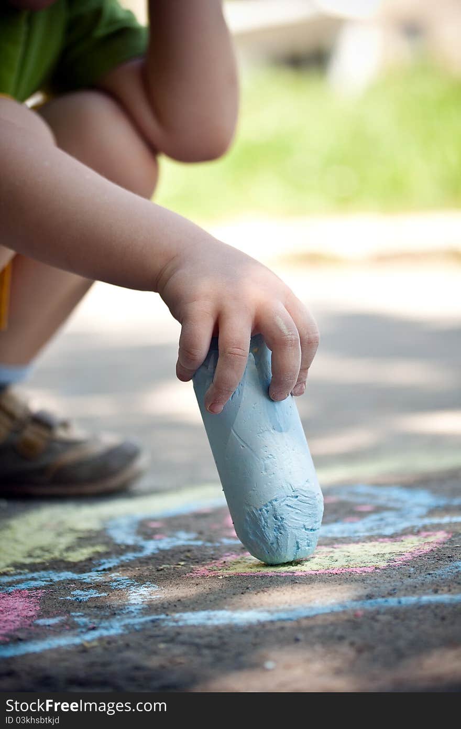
**Question:** What gripper opening do I need for the large blue chalk stick? Use a full sentence.
**Answer:** Width-wise, the large blue chalk stick comes in at 3.9 cm.

**Question:** longest dimension the large blue chalk stick
Use a full sentence.
**Answer:** The longest measurement of the large blue chalk stick is around 10.0 cm.

**Question:** distance camera the large blue chalk stick
Use a full sentence.
**Answer:** In camera coordinates, the large blue chalk stick has a depth of 56.2 cm.

